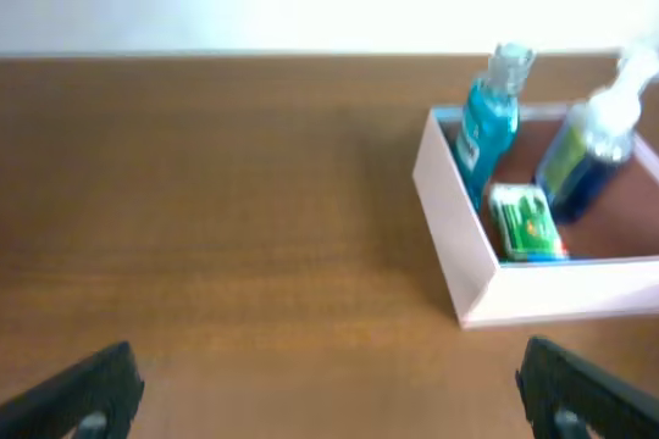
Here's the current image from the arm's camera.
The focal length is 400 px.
Prompt: Are my fingertips within 0.2 m of the blue bottle @ x=491, y=111?
Response: No.

